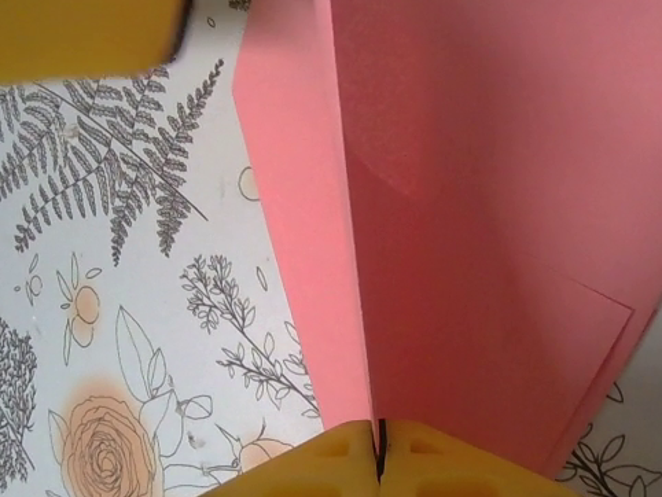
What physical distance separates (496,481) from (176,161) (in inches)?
4.09

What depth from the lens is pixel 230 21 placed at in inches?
4.96

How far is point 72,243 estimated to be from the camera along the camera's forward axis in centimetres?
15.8

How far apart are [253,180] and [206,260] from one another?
2.3cm

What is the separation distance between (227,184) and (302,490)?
7.6 cm

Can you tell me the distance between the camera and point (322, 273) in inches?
4.48

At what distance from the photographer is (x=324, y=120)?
112 mm

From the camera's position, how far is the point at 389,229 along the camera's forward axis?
0.10 metres

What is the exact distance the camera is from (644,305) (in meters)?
0.08

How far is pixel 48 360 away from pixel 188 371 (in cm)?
5.7

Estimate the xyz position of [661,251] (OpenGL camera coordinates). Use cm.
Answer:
(5.2, -0.1, -8.0)

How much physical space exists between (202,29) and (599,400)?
117 mm

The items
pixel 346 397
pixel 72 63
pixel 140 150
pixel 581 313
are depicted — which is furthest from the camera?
pixel 140 150

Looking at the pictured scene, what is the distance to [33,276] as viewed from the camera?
16.8cm

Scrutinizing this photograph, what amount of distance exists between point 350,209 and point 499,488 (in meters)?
0.06

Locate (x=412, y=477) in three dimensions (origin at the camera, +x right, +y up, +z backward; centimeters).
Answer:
(1.1, -3.0, -7.0)

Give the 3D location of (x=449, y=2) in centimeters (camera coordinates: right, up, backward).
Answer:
(2.1, 4.4, -9.3)

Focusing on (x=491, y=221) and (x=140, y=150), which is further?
(x=140, y=150)

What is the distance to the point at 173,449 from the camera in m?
0.14

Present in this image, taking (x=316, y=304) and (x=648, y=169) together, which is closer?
(x=648, y=169)

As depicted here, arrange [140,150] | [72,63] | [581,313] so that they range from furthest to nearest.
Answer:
[140,150] → [581,313] → [72,63]

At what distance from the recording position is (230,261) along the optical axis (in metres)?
0.13
